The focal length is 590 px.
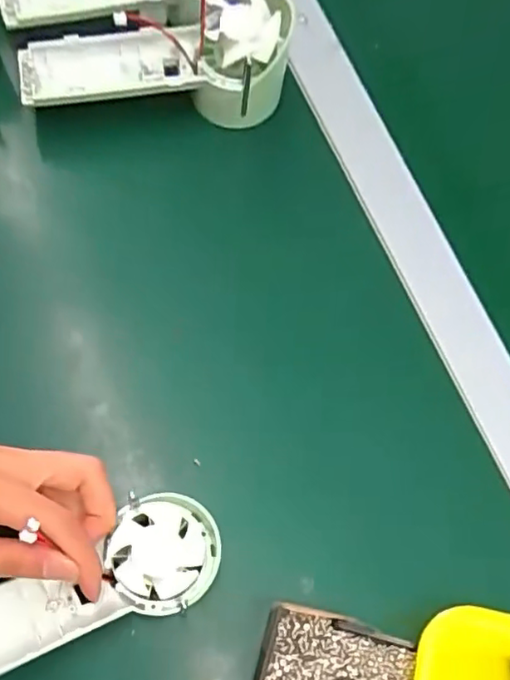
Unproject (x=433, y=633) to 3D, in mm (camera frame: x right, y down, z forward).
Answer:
(99, 162, 304)

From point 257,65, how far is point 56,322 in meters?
0.268

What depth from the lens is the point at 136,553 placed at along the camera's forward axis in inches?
11.18

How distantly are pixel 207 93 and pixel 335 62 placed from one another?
0.334 feet

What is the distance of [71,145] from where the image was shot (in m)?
0.476

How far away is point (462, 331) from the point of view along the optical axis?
39.9 cm

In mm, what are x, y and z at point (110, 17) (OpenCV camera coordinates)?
(-97, -189, 453)

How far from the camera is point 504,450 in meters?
0.378

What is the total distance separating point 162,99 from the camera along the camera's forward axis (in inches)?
18.02

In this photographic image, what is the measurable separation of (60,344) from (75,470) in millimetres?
319

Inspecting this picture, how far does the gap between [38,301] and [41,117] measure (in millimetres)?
161

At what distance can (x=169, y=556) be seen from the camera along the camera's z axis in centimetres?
28.1

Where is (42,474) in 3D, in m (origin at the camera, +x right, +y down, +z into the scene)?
(-0.105, 0.068, 0.279)

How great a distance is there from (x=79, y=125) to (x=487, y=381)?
0.322m

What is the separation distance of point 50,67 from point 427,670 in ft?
1.526

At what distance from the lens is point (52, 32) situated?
447mm

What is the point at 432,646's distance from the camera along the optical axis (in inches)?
11.86

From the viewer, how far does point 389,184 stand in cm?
45.0
